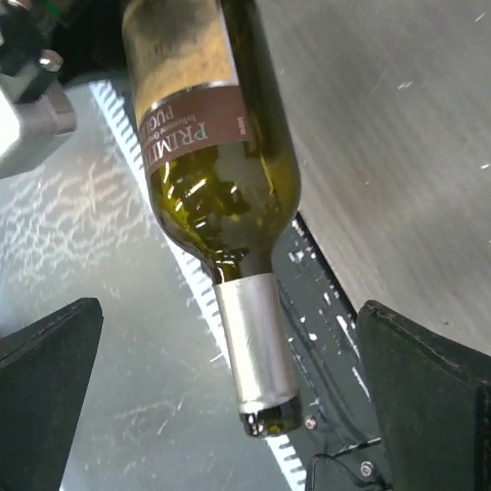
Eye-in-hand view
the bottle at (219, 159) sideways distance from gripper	Left by 3 millimetres
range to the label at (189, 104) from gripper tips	88 millimetres
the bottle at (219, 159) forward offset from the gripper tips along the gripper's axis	64 millimetres
